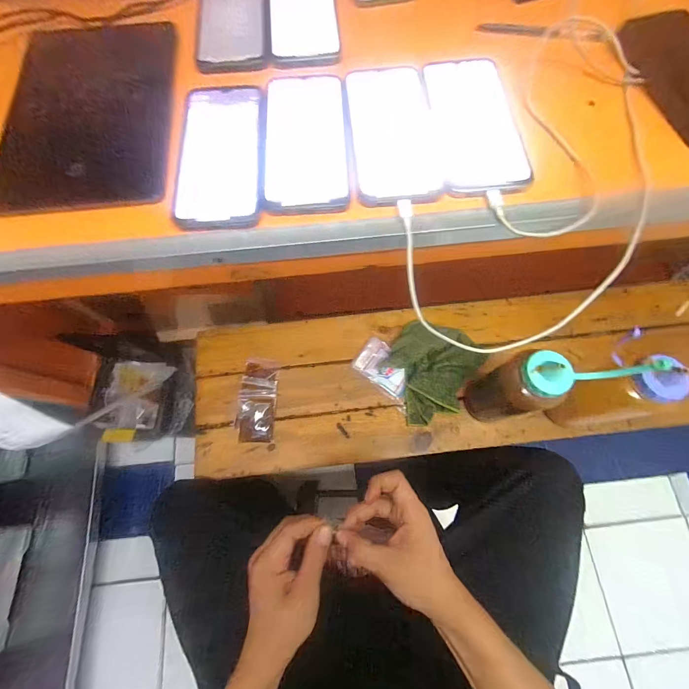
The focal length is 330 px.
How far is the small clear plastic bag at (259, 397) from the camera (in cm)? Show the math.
Opposite edges: (261, 361), (252, 442)
True size across the line of sight ≈ 15.4 cm
Size in the image = √((261 - 252)² + (442 - 361)²) = 81 px
Depth = focal length × true size / size in the image = 330 × 15.4 / 81 = 62.7 cm
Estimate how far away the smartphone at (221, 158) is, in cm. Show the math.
Opposite edges: (217, 89), (215, 227)
True size across the line of sight ≈ 13.2 cm
Size in the image = √((217 - 215)² + (227 - 89)²) = 138 px
Depth = focal length × true size / size in the image = 330 × 13.2 / 138 = 31.6 cm
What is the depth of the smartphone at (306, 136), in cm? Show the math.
Opposite edges: (307, 77), (306, 211)
True size across the line of sight ≈ 13.1 cm
Size in the image = √((307 - 306)² + (211 - 77)²) = 134 px
Depth = focal length × true size / size in the image = 330 × 13.1 / 134 = 32.3 cm
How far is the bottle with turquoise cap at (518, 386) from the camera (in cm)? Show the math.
Opposite edges: (462, 396), (573, 374)
True size across the line of sight ≈ 17.9 cm
Size in the image = √((573 - 462)² + (396 - 374)²) = 113 px
Depth = focal length × true size / size in the image = 330 × 17.9 / 113 = 52.3 cm
